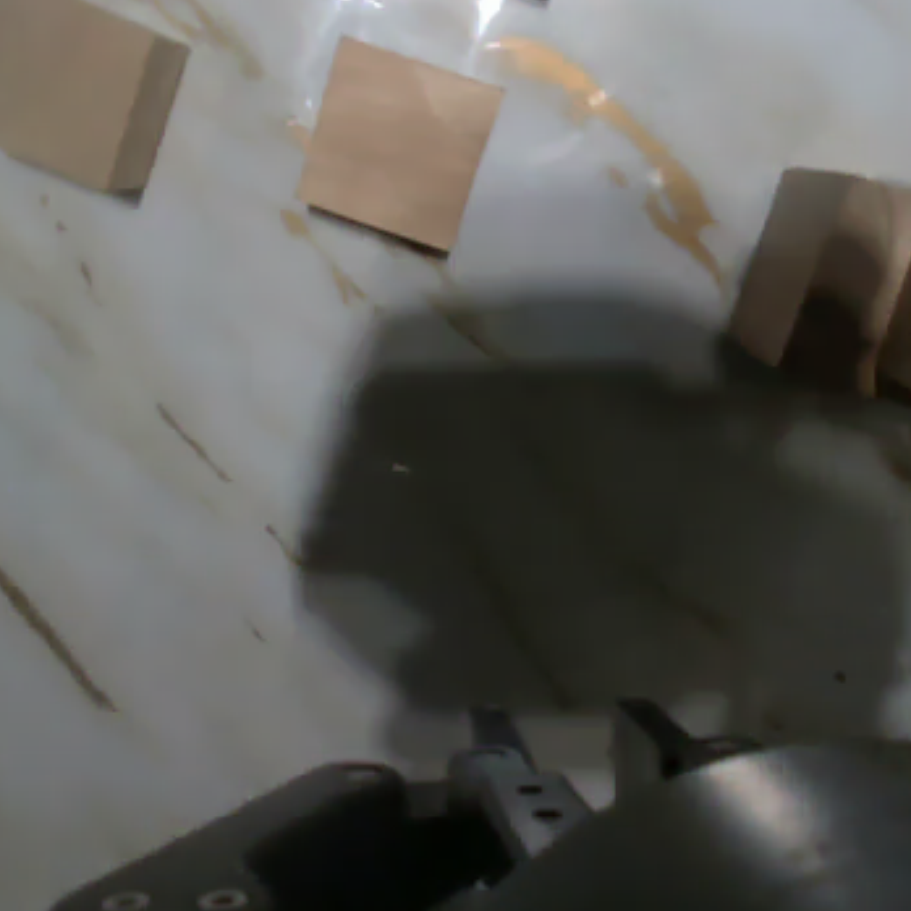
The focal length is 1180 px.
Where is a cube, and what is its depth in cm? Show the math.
Pixel: (404, 124)
Edge pixels: (369, 224), (423, 62)
Apparent size = sqrt((423 - 369)^2 + (224 - 62)^2) = 171 px
Real size ≈ 4.9 cm
Depth = focal length * real size / apparent size = 1180 * 4.9 / 171 = 33.8 cm
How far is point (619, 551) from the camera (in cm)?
42.8
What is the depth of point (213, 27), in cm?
39.0
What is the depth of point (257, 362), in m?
0.42
